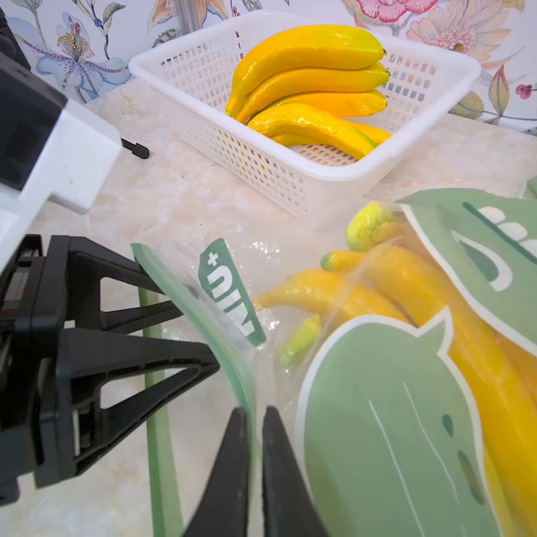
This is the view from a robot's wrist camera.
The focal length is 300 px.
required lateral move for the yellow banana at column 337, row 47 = right
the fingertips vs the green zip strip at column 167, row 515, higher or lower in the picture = higher
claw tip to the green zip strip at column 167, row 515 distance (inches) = 6.3
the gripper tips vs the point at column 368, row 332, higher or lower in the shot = lower
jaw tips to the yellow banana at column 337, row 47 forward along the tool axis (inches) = 12.7
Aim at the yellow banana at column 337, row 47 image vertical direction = up
